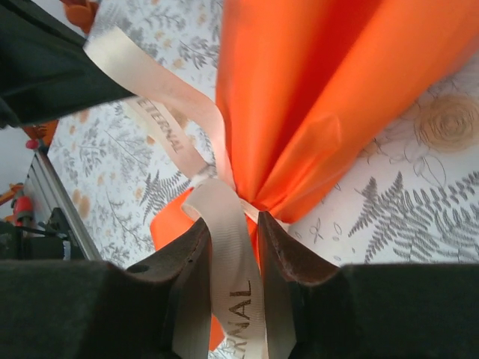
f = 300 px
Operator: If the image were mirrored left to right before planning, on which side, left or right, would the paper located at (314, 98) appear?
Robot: left
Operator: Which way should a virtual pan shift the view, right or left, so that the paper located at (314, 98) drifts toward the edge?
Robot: left
